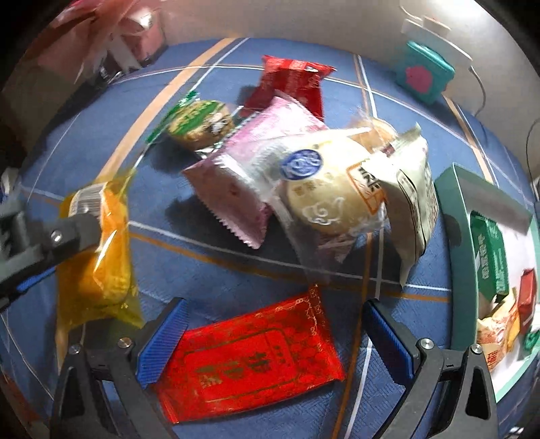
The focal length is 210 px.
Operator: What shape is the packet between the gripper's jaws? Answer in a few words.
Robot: Flat and rectangular
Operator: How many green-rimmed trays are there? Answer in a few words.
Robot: One tray
Operator: i need the depth for the pink packet @ x=243, y=176
(Unit: cm) Leave out the unit.
Robot: 9.3
Operator: Say how much deeper point x=299, y=68 sits than point x=233, y=341. (Unit: cm) Leave out the unit.
Robot: 3.1
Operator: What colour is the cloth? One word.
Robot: Blue
Operator: Estimate the true distance between point x=263, y=89 and the flat red packet @ x=253, y=358. (Unit: cm) Leave out the unit.
Robot: 18.9
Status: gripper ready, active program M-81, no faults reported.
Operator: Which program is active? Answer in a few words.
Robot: M-81
